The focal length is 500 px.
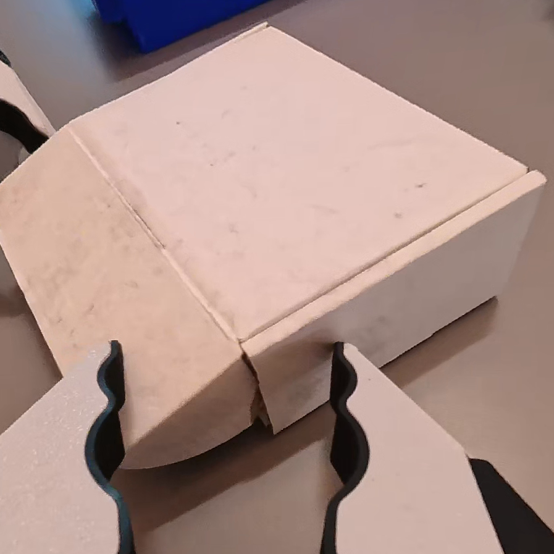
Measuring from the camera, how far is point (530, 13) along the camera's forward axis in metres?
0.337

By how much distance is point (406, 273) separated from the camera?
0.153 meters

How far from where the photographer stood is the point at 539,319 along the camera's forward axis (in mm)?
194

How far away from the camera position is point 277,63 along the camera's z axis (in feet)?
0.756

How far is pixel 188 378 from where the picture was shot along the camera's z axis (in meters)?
0.136

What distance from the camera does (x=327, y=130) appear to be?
19.4 centimetres
